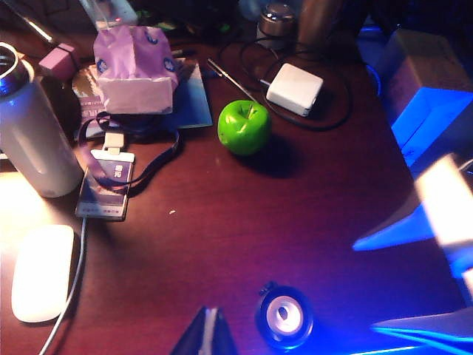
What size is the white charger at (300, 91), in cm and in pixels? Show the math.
Real size ≈ 7.8 cm
Edge pixels: (274, 80), (315, 98)
Size in the image = sqrt((315 - 274)^2 + (98 - 80)^2) = 45 px
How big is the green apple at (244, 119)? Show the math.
Real size ≈ 8.0 cm
Edge pixels: (244, 100), (244, 154)
Size in the image = 154 - 100 = 54 px
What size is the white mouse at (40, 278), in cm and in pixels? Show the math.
Real size ≈ 11.2 cm
Edge pixels: (36, 322), (47, 226)
Size in the image = sqrt((47 - 36)^2 + (322 - 226)^2) = 97 px
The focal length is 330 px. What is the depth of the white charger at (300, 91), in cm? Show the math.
Depth = focal length * real size / size in the image = 330 * 7.8 / 45 = 57.2 cm
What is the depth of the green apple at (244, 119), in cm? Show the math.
Depth = focal length * real size / size in the image = 330 * 8.0 / 54 = 48.9 cm
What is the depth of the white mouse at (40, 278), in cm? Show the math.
Depth = focal length * real size / size in the image = 330 * 11.2 / 97 = 38.1 cm
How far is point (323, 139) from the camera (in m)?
0.559
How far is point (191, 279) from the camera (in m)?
0.415
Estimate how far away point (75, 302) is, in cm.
38.6
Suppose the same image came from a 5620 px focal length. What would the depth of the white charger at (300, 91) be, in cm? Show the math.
Depth = focal length * real size / size in the image = 5620 * 7.8 / 45 = 974.1 cm
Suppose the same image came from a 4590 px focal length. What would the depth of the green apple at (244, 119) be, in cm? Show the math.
Depth = focal length * real size / size in the image = 4590 * 8.0 / 54 = 680.0 cm
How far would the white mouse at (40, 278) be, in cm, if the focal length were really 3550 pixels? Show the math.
Depth = focal length * real size / size in the image = 3550 * 11.2 / 97 = 409.9 cm
